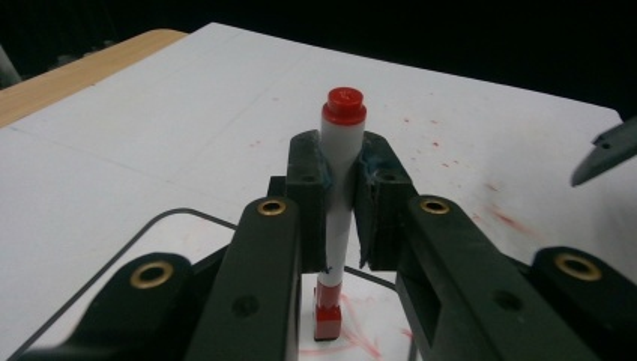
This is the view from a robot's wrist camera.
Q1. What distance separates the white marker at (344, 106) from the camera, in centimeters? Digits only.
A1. 8.8

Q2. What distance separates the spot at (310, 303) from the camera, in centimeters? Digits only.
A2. 16.4

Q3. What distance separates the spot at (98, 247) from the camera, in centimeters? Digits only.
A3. 18.3

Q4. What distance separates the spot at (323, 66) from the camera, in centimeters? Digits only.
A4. 37.8

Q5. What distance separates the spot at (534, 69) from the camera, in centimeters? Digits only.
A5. 51.6

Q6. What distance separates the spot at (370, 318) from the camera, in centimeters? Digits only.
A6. 16.1

